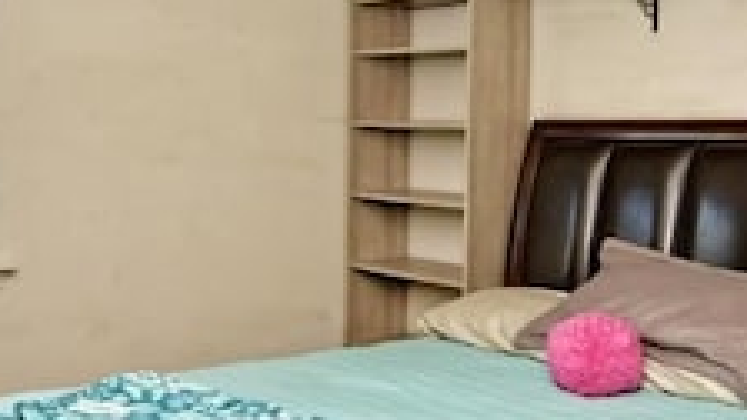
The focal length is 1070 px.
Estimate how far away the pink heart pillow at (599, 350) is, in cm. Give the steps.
Edge pixels: (543, 355), (644, 355)
Physical span ~ 24.9 cm
Span in the image = 644 - 543 = 101 px
Depth = focal length * physical span / span in the image = 1070 * 24.9 / 101 = 263.8 cm
